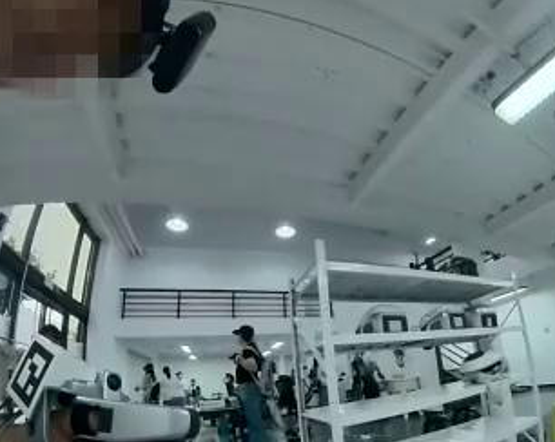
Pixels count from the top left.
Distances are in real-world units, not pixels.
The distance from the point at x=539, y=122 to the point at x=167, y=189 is 2.9 meters.
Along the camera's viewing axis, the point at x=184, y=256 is 8.1 meters out.
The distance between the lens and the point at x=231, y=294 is 7.8 meters.
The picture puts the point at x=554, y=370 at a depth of 3.1 meters.
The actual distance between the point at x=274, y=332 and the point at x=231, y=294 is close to 1.6 meters.
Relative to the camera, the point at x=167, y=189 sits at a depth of 2.3 meters.
